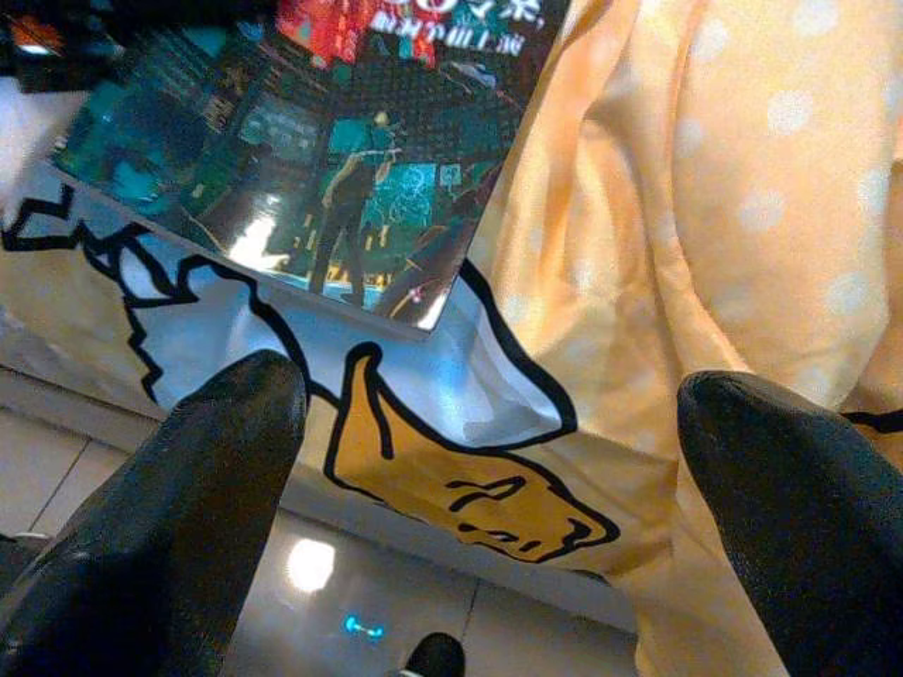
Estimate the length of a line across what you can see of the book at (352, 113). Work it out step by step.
True span: about 14.0 cm
Edges: (153, 31), (497, 174)
Apparent span = sqrt((497 - 153)^2 + (174 - 31)^2) = 373 px
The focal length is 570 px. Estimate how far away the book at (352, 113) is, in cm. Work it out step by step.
Depth = focal length * true span / apparent span = 570 * 14.0 / 373 = 21.4 cm
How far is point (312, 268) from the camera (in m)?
0.200
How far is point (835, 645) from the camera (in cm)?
6.5
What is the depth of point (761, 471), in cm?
7.7
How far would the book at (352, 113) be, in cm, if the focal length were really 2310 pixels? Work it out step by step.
Depth = focal length * true span / apparent span = 2310 * 14.0 / 373 = 86.7 cm
